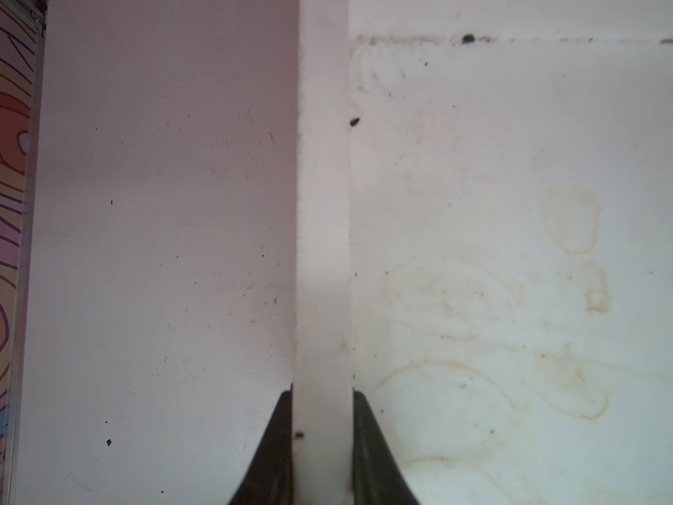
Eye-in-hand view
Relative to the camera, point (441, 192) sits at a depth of 12 cm.
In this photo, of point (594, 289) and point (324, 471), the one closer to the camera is point (324, 471).
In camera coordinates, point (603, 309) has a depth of 12 cm.
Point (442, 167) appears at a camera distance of 12 cm.
